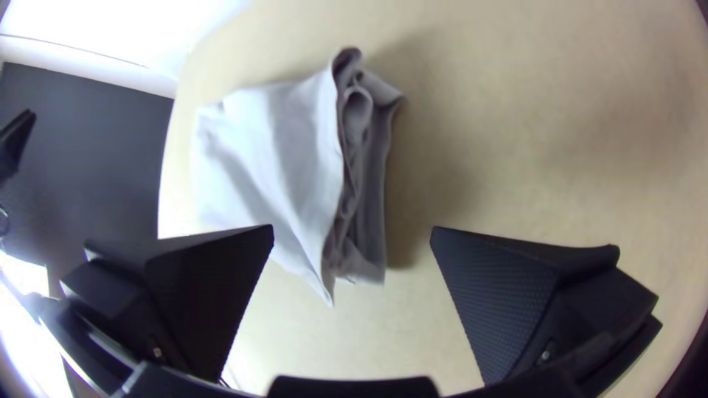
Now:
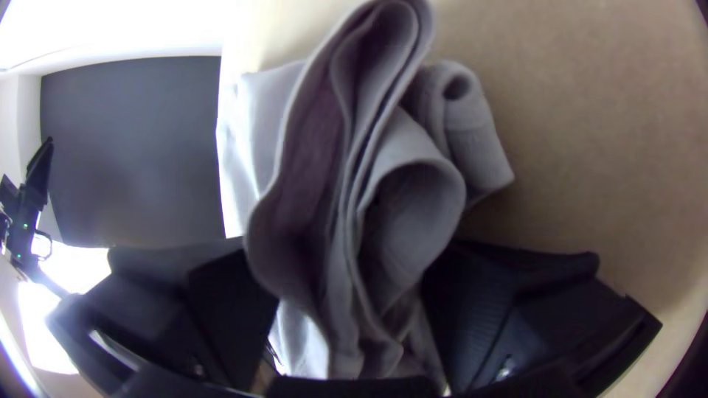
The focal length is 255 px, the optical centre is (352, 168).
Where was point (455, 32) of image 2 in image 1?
[372, 71]
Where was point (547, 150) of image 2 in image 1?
[409, 111]
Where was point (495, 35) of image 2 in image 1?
[389, 71]
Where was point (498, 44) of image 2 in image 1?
[390, 75]
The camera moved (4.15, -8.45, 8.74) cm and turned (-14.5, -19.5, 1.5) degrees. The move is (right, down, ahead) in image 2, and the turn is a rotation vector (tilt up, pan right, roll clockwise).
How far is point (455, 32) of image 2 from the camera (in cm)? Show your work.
Same point in image 1: (372, 71)
Lens distortion: too large to triangulate
Depth by eye ≈ 8.0 cm
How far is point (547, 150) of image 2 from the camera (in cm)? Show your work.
Same point in image 1: (409, 111)
Lens distortion: too large to triangulate
Depth by eye ≈ 6.1 cm
